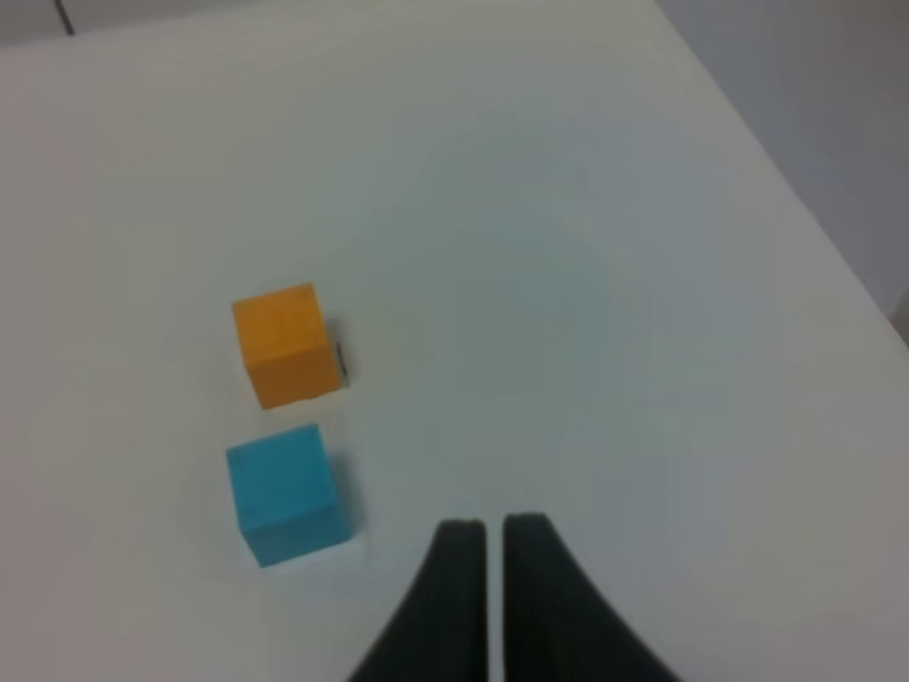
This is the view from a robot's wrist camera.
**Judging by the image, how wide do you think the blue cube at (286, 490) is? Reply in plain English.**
Approximately 1.6 in.

